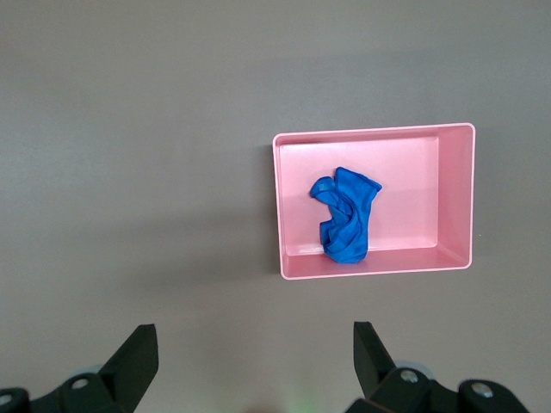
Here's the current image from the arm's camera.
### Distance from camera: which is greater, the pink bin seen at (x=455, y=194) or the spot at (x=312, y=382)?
the spot at (x=312, y=382)

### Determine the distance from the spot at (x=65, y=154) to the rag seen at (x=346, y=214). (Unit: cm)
53.8 centimeters

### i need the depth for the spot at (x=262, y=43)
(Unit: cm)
59.1 centimeters

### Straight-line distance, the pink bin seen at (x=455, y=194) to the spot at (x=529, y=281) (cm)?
26.9 centimeters

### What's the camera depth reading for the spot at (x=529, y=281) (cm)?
65.8 centimeters

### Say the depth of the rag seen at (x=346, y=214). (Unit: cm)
60.6 centimeters

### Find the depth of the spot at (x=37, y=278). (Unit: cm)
66.0 centimeters

